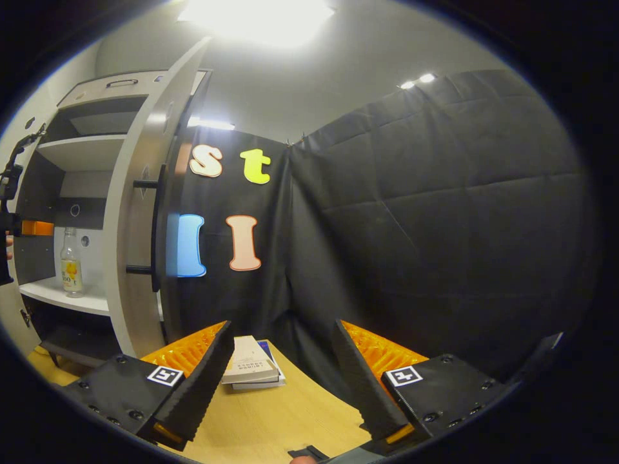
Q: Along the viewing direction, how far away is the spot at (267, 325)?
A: I'd estimate 1.015 m.
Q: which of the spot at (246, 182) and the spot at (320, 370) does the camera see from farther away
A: The farther one is the spot at (246, 182).
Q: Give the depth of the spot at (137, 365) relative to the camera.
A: Depth: 0.049 m.
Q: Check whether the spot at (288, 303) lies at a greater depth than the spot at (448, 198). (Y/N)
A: Y
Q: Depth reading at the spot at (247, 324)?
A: 0.935 m, roughly.
